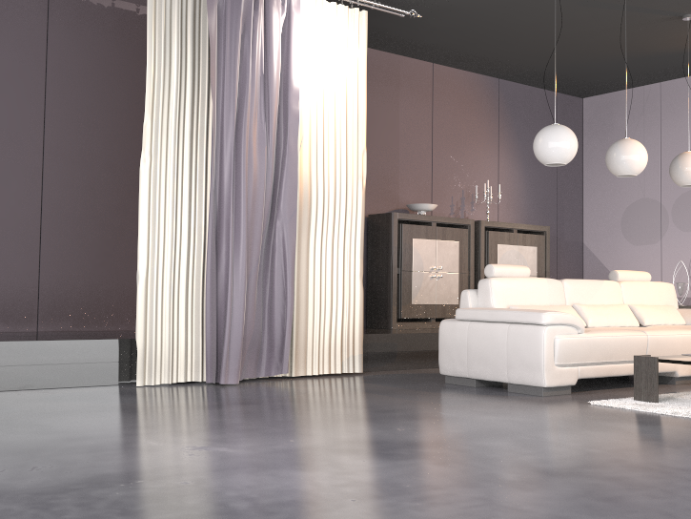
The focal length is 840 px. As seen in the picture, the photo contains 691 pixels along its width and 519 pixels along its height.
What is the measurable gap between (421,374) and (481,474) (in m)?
3.66

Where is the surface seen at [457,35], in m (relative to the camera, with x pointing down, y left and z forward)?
(-2.05, -1.02, 7.79)

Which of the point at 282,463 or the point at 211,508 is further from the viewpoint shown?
the point at 282,463

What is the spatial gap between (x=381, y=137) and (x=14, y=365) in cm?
439

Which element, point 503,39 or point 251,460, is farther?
point 503,39

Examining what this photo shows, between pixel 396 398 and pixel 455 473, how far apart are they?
2112mm

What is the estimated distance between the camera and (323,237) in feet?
20.9

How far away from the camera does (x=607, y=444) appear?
3.69m

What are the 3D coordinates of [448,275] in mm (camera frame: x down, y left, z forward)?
(150, -988, 8197)

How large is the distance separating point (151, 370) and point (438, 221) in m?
3.64

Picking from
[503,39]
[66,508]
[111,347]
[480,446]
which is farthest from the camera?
[503,39]

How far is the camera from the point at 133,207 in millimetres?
6622

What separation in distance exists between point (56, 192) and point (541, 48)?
15.6 ft

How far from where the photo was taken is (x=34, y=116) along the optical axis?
6.14 metres

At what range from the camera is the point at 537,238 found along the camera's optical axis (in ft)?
29.6

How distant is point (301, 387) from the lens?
18.2 ft

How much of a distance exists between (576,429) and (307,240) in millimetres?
2738

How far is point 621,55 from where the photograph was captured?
8436 millimetres

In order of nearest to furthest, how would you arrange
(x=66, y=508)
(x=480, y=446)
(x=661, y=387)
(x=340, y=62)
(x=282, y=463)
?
(x=66, y=508) < (x=282, y=463) < (x=480, y=446) < (x=661, y=387) < (x=340, y=62)

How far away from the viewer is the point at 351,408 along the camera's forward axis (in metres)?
4.60

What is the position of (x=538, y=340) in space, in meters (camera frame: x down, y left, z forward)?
(0.50, -1.21, 5.37)

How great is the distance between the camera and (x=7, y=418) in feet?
13.0

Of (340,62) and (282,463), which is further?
(340,62)
